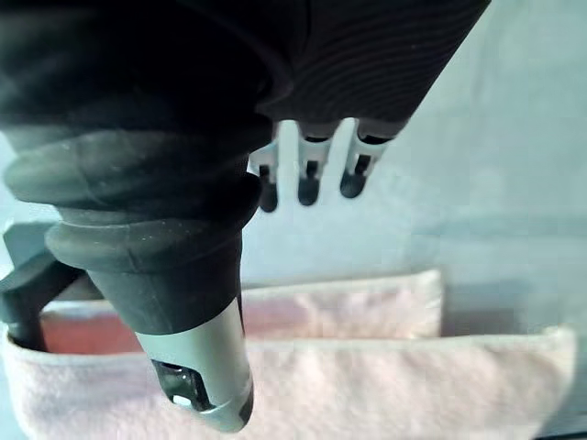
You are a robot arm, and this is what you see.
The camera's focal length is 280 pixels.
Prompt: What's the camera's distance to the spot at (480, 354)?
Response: Around 23.7 cm.

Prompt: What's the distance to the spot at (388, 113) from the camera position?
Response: Around 8.8 cm.

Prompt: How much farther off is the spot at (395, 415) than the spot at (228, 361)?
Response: Around 14.4 cm.

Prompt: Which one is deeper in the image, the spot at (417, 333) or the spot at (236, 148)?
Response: The spot at (417, 333).

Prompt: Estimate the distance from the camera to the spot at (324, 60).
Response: Around 6.5 cm.

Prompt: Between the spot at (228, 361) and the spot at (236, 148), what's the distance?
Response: Around 6.2 cm.

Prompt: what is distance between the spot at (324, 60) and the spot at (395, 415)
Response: Around 26.4 cm.

